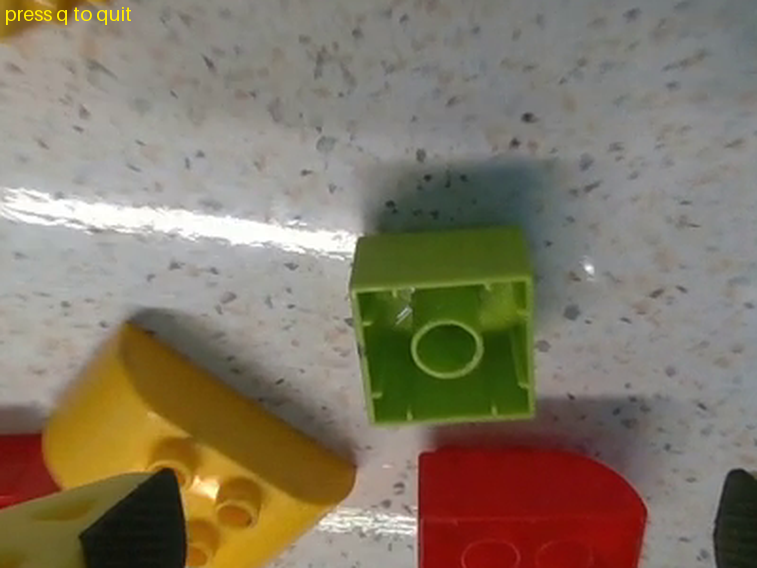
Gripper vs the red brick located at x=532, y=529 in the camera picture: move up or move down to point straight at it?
down
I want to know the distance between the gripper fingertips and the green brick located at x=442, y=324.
1.7 inches
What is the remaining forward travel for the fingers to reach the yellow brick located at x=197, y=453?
1.8 inches
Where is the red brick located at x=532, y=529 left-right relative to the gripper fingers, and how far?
0.7 inches right
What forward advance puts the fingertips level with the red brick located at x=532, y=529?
1.7 inches
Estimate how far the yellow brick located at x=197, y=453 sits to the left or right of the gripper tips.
2.0 inches left
